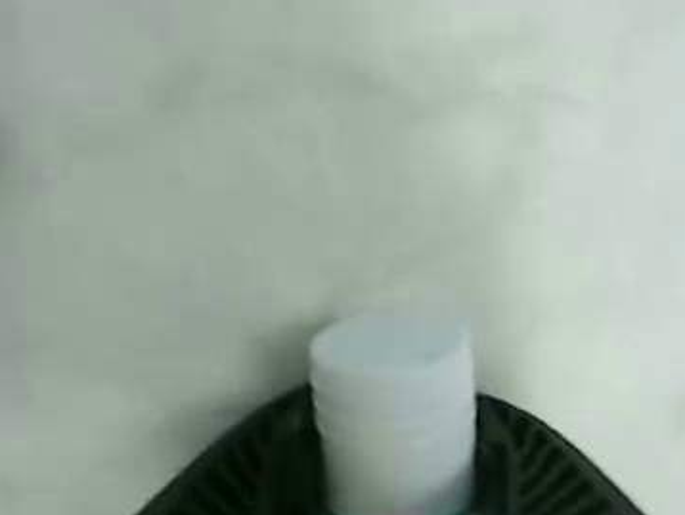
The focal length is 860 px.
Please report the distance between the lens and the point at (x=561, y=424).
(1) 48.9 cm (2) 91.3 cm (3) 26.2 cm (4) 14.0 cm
4
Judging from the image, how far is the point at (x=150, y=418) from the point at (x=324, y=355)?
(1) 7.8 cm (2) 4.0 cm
2
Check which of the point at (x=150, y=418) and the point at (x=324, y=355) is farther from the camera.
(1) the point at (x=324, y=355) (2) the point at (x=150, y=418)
2
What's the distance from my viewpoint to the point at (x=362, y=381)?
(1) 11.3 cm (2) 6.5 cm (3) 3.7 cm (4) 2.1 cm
1
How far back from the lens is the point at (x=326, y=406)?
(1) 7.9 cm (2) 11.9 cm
2
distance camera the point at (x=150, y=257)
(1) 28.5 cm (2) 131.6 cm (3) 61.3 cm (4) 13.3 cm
4
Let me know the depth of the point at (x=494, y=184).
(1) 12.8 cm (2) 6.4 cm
1
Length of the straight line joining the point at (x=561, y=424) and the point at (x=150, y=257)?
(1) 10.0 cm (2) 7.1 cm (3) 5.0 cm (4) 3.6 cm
2
